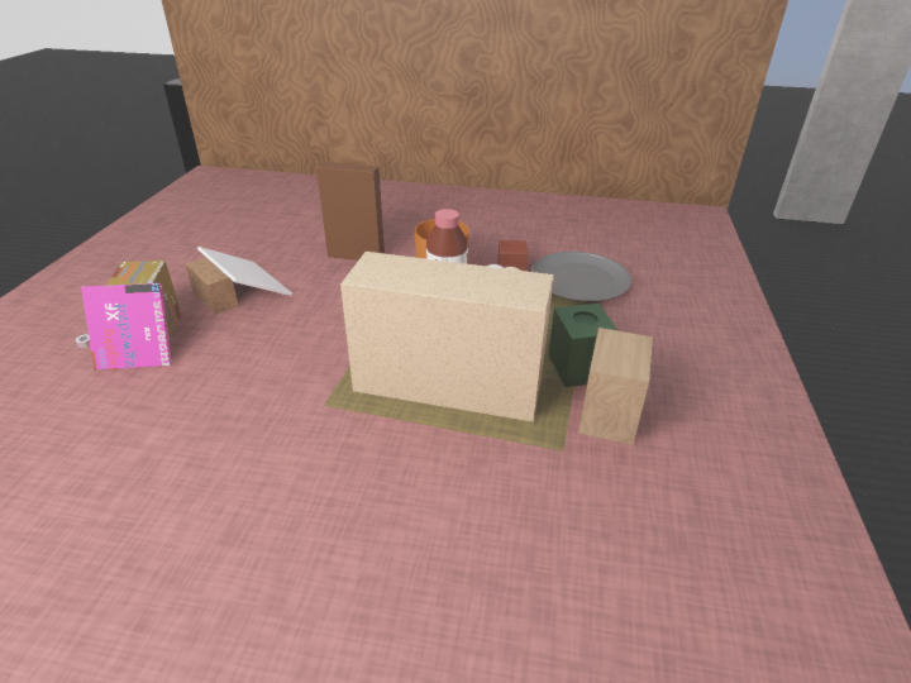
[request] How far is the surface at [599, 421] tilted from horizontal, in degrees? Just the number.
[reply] 90
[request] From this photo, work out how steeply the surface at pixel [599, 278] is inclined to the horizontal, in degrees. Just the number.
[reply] 0
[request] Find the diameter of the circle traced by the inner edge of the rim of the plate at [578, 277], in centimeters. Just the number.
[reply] 13.4
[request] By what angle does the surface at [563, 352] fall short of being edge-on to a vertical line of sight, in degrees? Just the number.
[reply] 1
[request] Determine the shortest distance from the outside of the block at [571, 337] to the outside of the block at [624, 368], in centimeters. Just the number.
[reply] 0.5
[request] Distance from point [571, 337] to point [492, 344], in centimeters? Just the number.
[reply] 10.3
